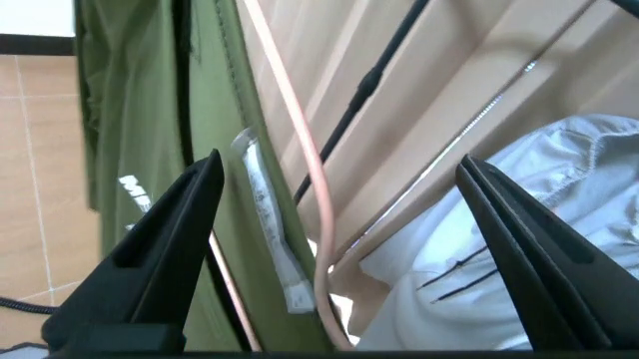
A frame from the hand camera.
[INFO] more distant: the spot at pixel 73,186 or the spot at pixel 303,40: the spot at pixel 73,186
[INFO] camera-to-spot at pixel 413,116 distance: 72.2 cm
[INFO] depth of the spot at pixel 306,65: 96.6 cm
